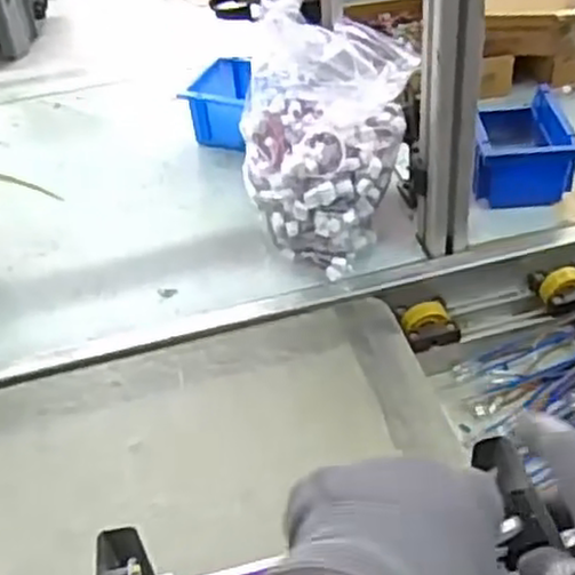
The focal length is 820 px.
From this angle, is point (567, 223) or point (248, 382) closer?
point (248, 382)

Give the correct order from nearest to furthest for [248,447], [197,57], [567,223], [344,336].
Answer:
[248,447] → [344,336] → [567,223] → [197,57]

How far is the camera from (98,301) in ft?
2.629

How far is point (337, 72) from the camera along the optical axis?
2.542 feet

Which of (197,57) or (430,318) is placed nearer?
(430,318)

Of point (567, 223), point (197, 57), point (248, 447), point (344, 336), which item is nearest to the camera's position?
point (248, 447)

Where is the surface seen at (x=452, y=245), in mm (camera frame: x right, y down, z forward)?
(162, -42, 801)

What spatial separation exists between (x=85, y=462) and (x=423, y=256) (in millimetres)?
369

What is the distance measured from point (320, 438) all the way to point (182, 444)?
0.112 m

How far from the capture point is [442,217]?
771 mm

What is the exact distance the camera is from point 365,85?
2.461 ft

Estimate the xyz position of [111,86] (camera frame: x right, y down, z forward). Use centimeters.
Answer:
(-24.9, -28.5, 116.5)

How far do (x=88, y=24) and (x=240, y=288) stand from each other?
0.720 meters

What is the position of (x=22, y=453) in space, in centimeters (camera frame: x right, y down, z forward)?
(-21.1, 13.2, 67.6)

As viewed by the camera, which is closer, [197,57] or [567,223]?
[567,223]

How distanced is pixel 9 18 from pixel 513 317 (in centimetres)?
83.5

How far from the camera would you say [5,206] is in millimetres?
892

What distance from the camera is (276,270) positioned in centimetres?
81.5

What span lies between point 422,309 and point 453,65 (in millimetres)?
234

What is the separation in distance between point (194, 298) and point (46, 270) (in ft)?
0.527

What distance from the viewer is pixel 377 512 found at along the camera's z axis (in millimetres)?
315

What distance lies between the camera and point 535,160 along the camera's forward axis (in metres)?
0.811

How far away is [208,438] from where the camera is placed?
2.235ft
